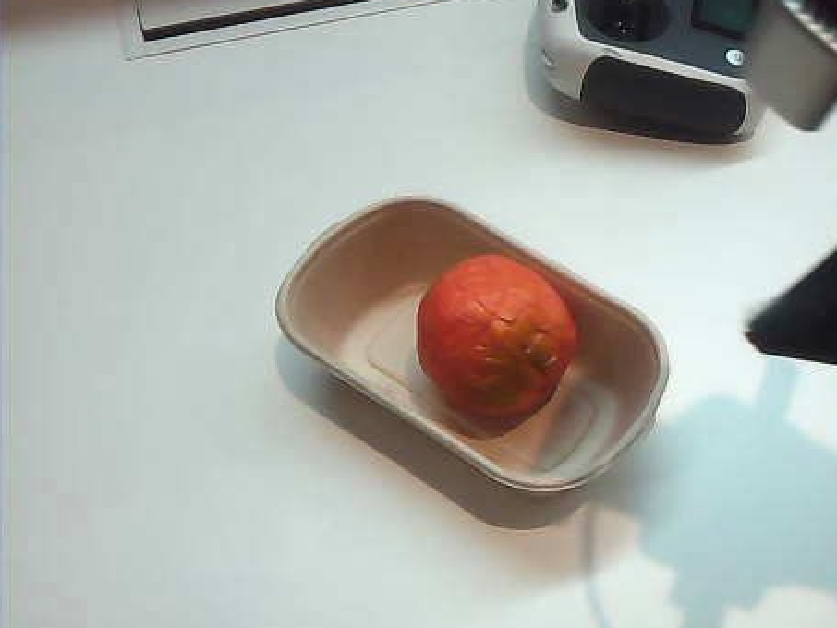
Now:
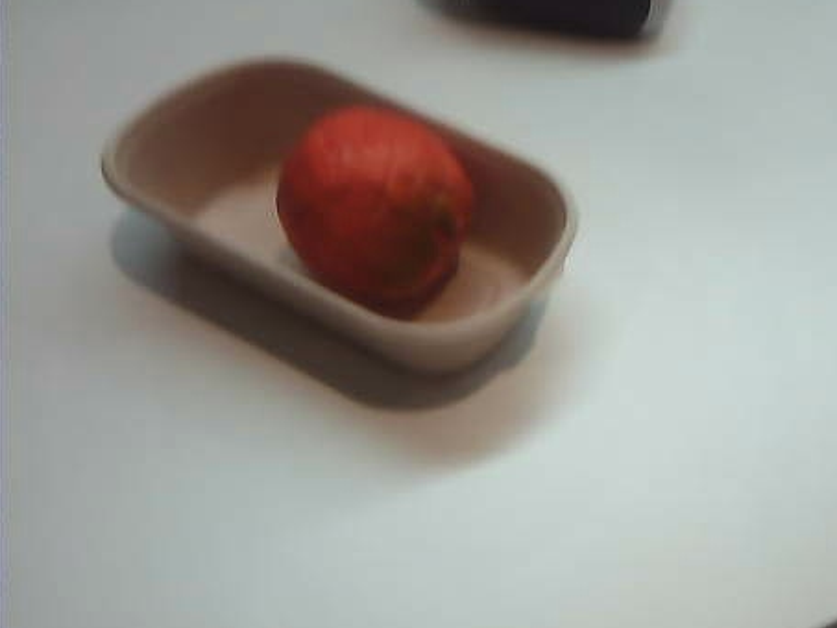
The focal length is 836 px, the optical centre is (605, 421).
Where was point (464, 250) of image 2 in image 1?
[565, 372]
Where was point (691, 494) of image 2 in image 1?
[753, 618]
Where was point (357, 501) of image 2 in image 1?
[473, 610]
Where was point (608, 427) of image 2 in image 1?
[684, 550]
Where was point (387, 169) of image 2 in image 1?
[509, 333]
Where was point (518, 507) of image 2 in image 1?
[604, 622]
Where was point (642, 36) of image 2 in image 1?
[734, 140]
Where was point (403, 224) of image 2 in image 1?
[520, 378]
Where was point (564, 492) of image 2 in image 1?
[643, 610]
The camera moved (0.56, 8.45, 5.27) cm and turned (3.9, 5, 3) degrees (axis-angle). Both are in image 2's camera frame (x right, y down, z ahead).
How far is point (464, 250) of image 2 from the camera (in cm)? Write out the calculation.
Match in image 1: (565, 372)
Lens distortion: small
With the camera's turn undone = (565, 372) rotated by (-3.9, -5, -3) degrees = (490, 433)
Shift in y = 433 - 250 = 183 px
Pixels from centre = 433 - 421 = 12 px
Depth = (focal length * move down - pixels from centre * move ahead) / shift = (836 * 8.45 - 12 * 5.27) / 183 = (7064.2 - 63.24) / 183 = 7000.96 / 183 = 38.3 cm
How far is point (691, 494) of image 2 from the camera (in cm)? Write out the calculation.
Match in image 1: (753, 618)
Lens distortion: small
With the camera's turn undone = (753, 618) rotated by (-3.9, -5, -3) degrees = (692, 670)
Shift in y = 670 - 494 = 176 px
Pixels from centre = 670 - 421 = 249 px
Depth = (focal length * move down - pixels from centre * move ahead) / shift = (836 * 8.45 - 249 * 5.27) / 176 = (7064.2 - 1312.23) / 176 = 5751.97 / 176 = 32.7 cm
